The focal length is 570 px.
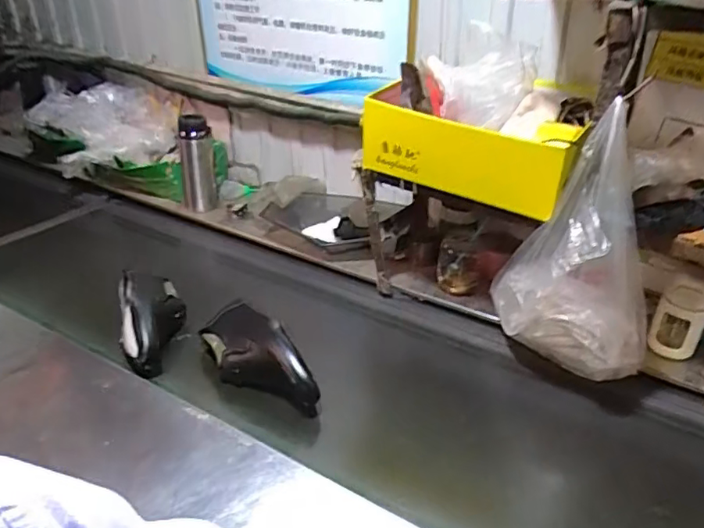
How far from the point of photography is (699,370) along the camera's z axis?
957mm

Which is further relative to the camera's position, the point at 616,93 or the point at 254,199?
the point at 254,199

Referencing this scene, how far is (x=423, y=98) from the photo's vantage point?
3.328 ft

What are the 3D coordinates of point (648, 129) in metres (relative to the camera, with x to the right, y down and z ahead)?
(0.519, -0.236, 0.995)

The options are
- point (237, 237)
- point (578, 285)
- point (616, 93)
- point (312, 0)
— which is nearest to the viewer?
point (616, 93)

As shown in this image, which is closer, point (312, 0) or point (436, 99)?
point (436, 99)

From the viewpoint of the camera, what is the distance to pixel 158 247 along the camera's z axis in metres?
1.377

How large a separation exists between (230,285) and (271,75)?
0.570 metres

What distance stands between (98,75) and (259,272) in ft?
2.665

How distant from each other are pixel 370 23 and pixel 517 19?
0.446 m

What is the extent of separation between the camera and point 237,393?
36.53 inches

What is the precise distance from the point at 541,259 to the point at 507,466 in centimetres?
32.5

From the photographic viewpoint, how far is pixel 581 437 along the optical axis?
2.860ft

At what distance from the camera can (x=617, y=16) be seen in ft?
2.375

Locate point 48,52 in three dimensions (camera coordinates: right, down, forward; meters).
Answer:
(-0.879, -0.611, 1.705)

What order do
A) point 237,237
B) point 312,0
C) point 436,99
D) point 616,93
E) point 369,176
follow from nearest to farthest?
point 616,93 → point 436,99 → point 369,176 → point 312,0 → point 237,237

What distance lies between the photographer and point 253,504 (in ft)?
2.333

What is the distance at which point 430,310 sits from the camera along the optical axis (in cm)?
113.2

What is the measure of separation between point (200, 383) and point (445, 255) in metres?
0.526

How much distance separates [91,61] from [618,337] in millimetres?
1492

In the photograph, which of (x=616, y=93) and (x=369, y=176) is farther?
(x=369, y=176)

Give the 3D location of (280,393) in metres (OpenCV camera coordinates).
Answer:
(-0.111, 0.202, 0.897)

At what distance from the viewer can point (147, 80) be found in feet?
5.117
